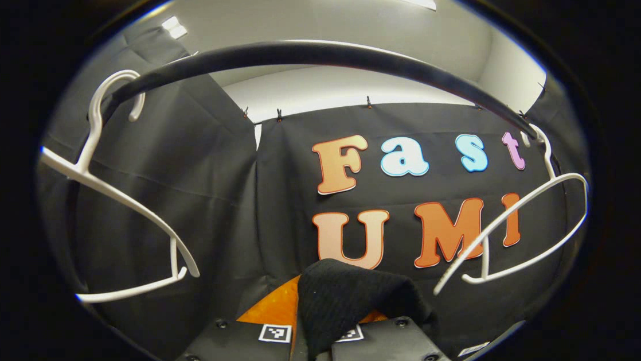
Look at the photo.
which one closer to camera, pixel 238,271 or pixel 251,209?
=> pixel 238,271
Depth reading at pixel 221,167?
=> 699 millimeters
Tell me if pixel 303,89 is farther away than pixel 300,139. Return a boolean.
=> true
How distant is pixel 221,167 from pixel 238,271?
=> 510 millimeters
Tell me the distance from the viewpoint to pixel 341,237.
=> 751 millimeters
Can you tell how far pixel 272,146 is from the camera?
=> 997 millimeters
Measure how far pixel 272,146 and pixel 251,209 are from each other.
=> 417 millimeters
